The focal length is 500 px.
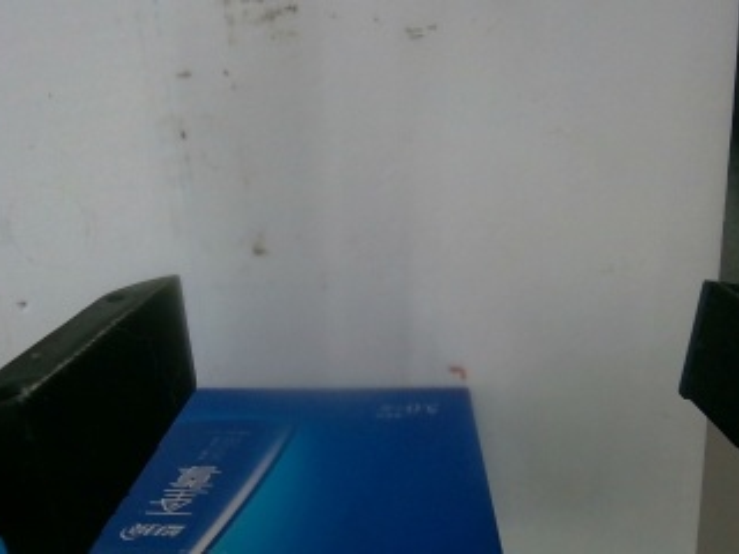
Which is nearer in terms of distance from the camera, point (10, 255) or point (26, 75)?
point (26, 75)

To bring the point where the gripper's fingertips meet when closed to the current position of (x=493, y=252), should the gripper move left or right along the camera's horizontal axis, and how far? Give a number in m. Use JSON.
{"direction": "right", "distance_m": 0.056}

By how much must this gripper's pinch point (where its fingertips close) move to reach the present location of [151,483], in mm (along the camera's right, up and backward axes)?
(-106, -80, -102)

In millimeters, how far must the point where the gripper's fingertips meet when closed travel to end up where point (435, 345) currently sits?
185

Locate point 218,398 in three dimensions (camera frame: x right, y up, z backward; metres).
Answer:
(-0.089, -0.072, -0.299)

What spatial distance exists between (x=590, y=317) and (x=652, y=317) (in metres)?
0.035

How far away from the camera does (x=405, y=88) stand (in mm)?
265

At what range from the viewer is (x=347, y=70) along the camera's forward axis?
0.873ft

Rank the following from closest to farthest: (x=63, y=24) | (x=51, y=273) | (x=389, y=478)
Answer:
1. (x=389, y=478)
2. (x=63, y=24)
3. (x=51, y=273)

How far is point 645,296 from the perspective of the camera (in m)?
0.276

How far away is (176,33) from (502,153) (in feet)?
0.610

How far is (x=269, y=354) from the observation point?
0.304 m

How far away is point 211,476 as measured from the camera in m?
0.219

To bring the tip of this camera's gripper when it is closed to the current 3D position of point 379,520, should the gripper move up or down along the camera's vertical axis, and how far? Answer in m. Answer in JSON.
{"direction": "down", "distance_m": 0.084}

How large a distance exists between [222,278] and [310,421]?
0.099 m

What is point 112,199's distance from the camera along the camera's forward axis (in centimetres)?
29.3

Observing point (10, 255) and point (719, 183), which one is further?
point (10, 255)

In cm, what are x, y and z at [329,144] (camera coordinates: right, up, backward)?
(-2.2, 7.3, -27.5)

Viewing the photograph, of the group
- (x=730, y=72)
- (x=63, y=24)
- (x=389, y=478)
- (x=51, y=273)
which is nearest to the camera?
(x=389, y=478)

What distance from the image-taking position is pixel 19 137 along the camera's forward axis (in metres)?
0.291

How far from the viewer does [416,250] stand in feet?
0.928

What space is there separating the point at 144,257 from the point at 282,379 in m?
0.109

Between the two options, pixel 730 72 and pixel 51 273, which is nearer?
pixel 730 72

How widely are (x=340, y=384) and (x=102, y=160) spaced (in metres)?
0.188

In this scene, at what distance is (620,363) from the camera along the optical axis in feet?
0.937

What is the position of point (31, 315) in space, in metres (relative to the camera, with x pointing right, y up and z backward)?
(-0.208, -0.024, -0.314)

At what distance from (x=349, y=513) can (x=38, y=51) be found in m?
0.290
